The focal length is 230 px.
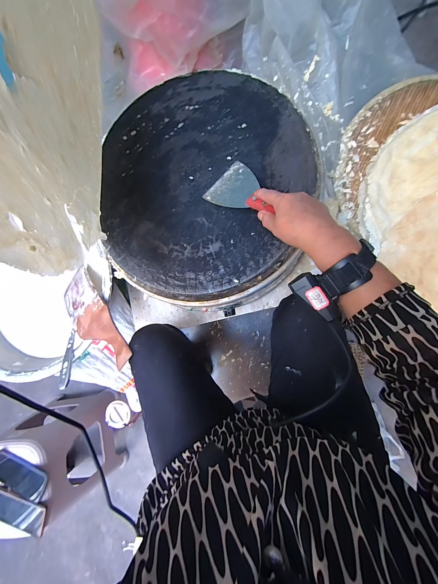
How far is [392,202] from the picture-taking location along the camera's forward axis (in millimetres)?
587

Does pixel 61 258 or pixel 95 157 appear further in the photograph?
pixel 95 157

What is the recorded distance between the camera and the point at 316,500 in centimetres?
19.7

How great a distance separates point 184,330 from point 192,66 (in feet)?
3.01

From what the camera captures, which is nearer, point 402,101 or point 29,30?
point 29,30

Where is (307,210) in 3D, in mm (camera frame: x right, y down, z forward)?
(115, -106, 298)

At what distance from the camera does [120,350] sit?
1.648ft

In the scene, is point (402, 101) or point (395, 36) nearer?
point (402, 101)

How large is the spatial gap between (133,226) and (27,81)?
9.83 inches

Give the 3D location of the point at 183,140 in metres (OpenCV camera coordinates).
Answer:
(-0.073, -0.318, 0.480)

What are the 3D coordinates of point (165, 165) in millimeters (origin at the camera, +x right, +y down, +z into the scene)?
(-113, -264, 479)

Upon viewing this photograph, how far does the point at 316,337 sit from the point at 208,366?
556 mm

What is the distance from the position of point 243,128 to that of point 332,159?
311 millimetres

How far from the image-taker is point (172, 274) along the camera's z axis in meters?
0.48

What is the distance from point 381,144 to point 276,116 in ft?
1.22

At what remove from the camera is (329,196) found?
0.61 m

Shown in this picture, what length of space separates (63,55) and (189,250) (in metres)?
0.33

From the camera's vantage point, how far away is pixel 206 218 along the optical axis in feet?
1.52

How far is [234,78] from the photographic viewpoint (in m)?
0.49

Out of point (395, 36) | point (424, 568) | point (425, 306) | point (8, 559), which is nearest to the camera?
point (424, 568)

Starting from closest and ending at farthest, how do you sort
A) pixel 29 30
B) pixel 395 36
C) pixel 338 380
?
1. pixel 29 30
2. pixel 338 380
3. pixel 395 36

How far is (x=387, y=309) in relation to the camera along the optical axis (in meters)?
0.25

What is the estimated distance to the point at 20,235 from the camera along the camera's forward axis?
0.880 feet
